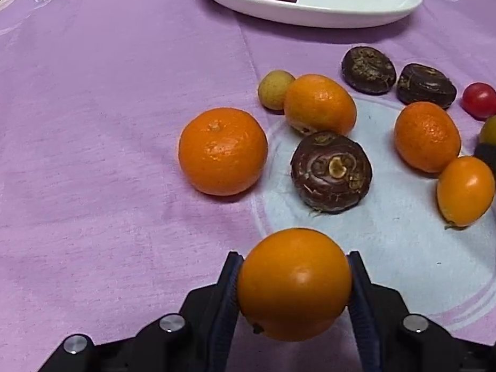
Would you mind estimating how wide the small orange fruit near (295, 276) is? A rough figure will do. Don't use digits. Answer: Three centimetres
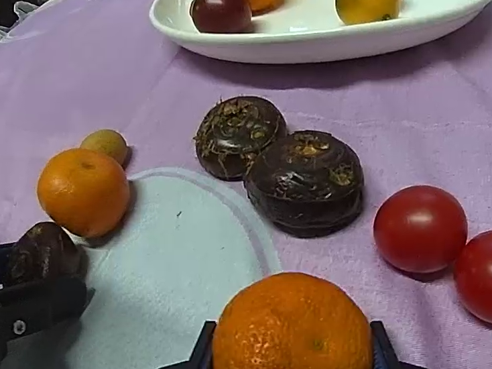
Would you mind estimating how wide the red tomato near (420, 229) is? A rough figure will do. Don't use digits. Answer: Three centimetres
